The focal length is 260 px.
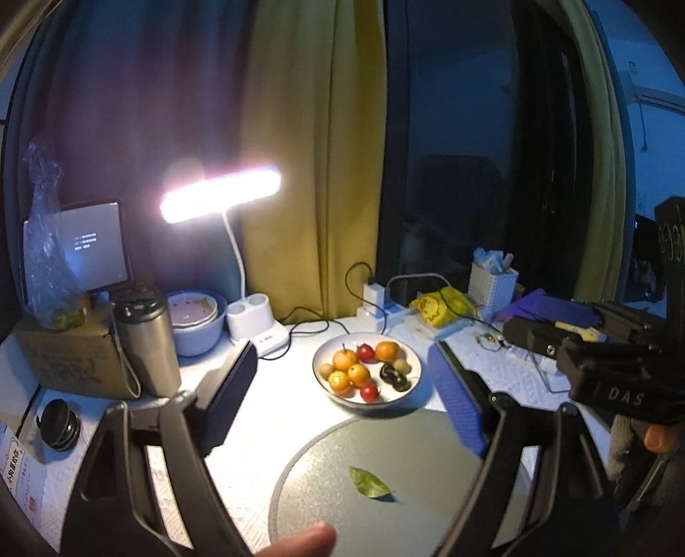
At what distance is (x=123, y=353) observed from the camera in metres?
0.252

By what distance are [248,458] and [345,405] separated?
0.161 meters

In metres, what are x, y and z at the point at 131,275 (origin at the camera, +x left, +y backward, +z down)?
(0.380, -0.365, -0.004)

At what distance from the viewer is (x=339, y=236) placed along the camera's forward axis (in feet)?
1.645

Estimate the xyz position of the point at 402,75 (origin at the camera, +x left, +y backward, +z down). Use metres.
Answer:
(-0.143, -0.464, -0.468)

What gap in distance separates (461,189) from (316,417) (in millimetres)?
673

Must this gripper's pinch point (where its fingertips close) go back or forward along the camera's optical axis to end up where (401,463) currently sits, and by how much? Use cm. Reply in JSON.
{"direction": "forward", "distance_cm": 12.3}

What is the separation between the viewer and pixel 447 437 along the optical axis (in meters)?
0.284

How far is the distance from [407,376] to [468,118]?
695mm

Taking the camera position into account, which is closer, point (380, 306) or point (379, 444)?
point (379, 444)

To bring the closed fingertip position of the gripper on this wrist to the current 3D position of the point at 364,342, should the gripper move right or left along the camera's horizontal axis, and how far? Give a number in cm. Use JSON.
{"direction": "right", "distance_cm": 4.4}

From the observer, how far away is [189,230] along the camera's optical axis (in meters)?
0.440

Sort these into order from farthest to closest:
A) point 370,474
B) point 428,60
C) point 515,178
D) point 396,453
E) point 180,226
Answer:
point 515,178 > point 428,60 > point 180,226 > point 396,453 > point 370,474

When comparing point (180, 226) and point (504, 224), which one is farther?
point (504, 224)

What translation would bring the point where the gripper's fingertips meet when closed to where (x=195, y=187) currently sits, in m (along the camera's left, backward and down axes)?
(0.160, -0.115, -0.134)

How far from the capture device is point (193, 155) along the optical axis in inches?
14.80

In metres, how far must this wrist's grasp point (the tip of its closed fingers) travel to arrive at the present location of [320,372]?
0.285

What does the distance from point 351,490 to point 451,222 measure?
677 mm

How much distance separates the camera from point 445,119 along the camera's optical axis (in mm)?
556

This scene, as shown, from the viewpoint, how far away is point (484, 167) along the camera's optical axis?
0.676 metres

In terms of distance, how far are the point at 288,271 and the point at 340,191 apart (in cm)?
18.0

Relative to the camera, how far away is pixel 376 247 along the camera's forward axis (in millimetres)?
520

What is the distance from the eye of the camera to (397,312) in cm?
56.2

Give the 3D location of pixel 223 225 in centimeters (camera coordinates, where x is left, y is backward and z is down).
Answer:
(19.4, -40.0, -8.7)

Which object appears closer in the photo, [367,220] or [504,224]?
[367,220]

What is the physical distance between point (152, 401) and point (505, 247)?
3.708 ft

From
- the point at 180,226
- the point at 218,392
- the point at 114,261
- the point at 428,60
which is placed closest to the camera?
the point at 218,392
